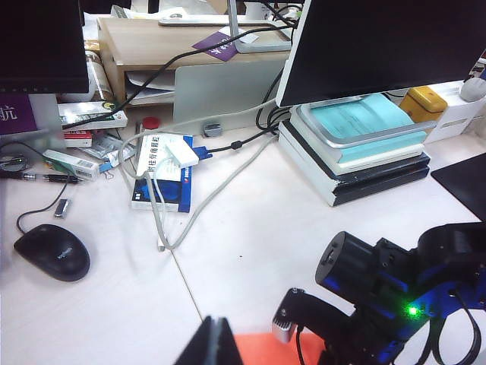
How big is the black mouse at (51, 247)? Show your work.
True size ≈ 10.5 cm
Endpoints: (27, 232), (87, 271)
Size in the image = √((87 - 27)² + (271 - 232)²) = 72 px
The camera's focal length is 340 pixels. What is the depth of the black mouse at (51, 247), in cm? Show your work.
Depth = focal length × true size / size in the image = 340 × 10.5 / 72 = 49.6 cm
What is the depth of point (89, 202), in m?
0.578
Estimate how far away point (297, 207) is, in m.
0.666
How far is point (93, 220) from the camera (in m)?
0.554
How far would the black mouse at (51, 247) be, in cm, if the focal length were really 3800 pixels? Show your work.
Depth = focal length × true size / size in the image = 3800 × 10.5 / 72 = 554.2 cm
